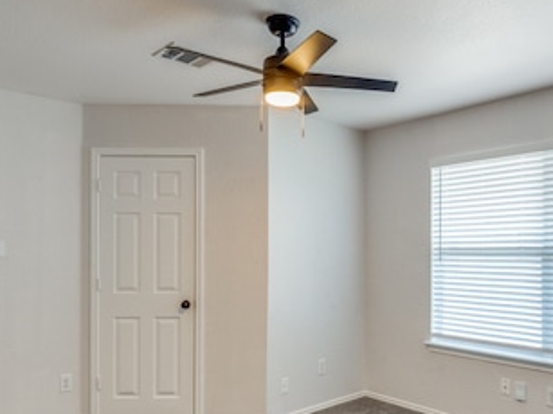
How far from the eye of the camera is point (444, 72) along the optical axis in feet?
10.5

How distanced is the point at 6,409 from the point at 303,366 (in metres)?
2.12

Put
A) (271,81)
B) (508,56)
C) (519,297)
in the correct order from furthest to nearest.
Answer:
1. (519,297)
2. (508,56)
3. (271,81)

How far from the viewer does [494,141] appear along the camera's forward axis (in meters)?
3.71

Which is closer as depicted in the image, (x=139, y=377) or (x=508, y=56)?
(x=508, y=56)

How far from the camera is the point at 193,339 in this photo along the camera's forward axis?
397 cm

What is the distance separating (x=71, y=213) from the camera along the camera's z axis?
13.3ft

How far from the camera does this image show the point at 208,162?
4067 millimetres

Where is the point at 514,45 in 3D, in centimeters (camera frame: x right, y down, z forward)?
(130, -87, 275)

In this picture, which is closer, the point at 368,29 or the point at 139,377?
the point at 368,29

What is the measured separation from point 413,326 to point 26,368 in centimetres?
295

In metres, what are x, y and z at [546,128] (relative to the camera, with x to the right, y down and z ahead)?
(1.85, -0.53, 3.38)

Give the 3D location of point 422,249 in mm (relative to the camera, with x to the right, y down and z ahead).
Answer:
(1237, 361, 4207)

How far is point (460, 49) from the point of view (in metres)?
2.83

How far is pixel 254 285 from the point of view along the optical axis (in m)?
3.99

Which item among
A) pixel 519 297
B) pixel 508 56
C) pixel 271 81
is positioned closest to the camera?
pixel 271 81

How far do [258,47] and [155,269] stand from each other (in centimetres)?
194

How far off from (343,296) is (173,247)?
1.51 meters

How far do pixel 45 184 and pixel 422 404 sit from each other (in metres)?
3.38

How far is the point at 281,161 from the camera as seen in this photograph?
4.14 meters

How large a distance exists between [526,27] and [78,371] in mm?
3765

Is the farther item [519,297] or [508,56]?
[519,297]

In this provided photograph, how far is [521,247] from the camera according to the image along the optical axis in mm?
3533
